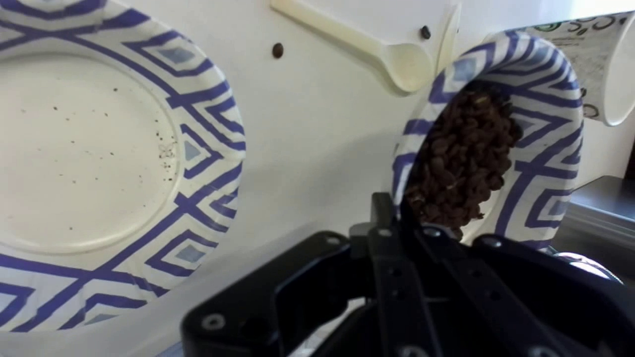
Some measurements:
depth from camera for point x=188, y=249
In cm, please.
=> Estimated at 19.5 cm.
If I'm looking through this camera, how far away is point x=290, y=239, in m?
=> It's roughly 0.276 m from the lens.
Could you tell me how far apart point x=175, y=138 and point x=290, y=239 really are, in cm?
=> Roughly 11.6 cm in a straight line.
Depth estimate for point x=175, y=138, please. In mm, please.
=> About 203 mm from the camera.
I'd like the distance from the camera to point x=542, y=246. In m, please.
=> Close to 0.201 m.
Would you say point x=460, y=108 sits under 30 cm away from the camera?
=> yes
